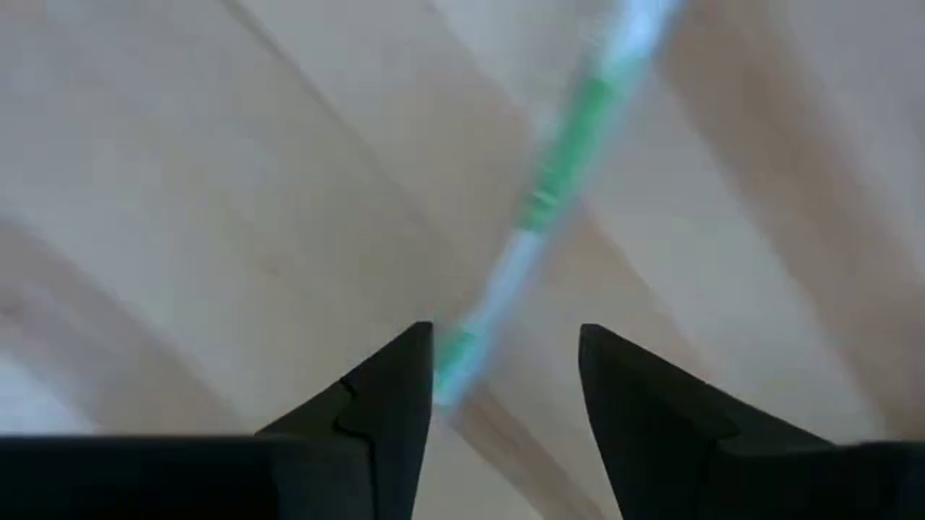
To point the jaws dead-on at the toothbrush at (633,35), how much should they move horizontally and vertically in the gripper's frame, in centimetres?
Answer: Right by 4.2 centimetres and up by 7.0 centimetres.
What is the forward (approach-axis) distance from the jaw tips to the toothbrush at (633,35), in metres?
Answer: 0.062 metres.
